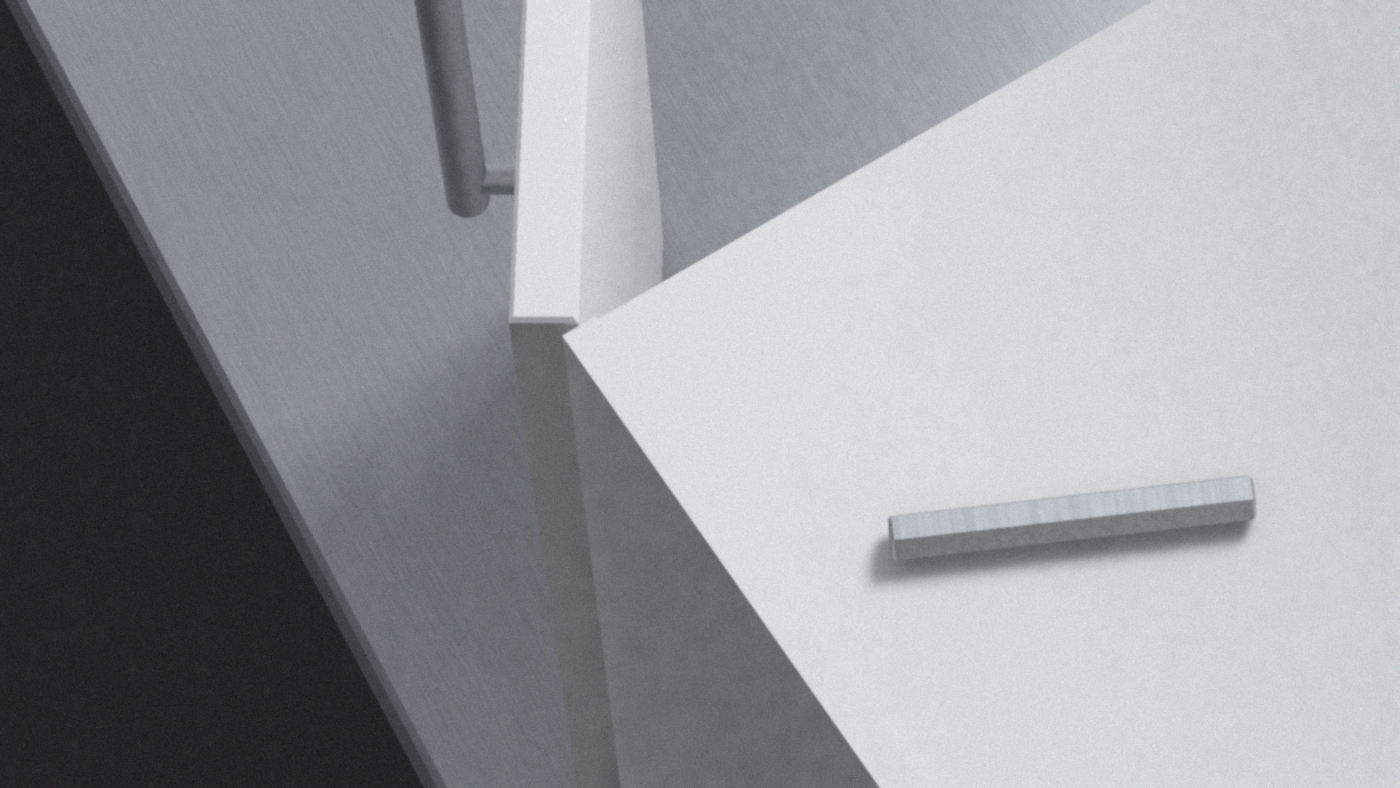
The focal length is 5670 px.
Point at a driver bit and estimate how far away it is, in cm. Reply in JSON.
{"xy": [1072, 517], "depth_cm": 110.3}
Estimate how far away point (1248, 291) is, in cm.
113.3
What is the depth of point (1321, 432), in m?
1.118
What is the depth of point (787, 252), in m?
1.141
